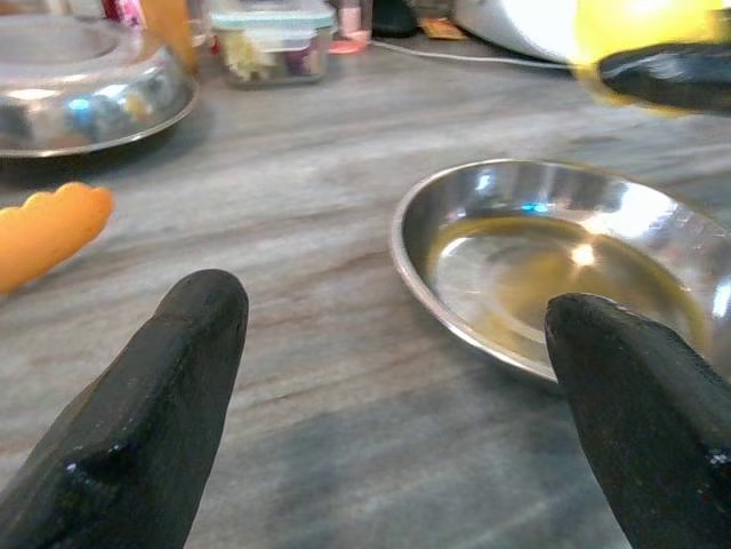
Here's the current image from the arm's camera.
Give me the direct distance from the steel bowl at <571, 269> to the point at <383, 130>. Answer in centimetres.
My estimate is 17.9 centimetres.

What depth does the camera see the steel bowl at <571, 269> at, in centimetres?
Somewhere near 21.6 centimetres.

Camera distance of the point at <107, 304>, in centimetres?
Maybe 19.0 centimetres.

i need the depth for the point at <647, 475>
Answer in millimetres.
It's roughly 68 millimetres from the lens.

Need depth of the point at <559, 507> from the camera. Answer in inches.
5.3 inches or so.

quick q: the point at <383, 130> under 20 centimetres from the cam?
Nope

